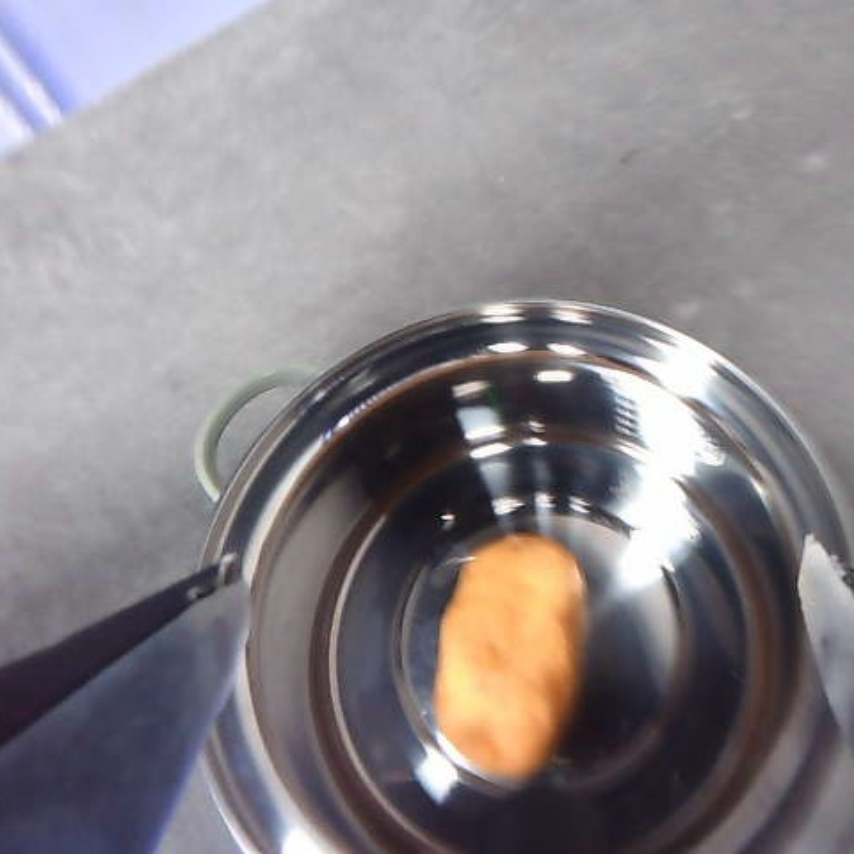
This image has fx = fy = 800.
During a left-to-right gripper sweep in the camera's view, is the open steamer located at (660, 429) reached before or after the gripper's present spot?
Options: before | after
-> after
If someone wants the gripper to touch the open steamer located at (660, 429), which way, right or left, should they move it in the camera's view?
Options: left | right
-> right
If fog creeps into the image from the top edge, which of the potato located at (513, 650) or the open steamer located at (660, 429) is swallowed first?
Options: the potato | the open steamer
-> the open steamer
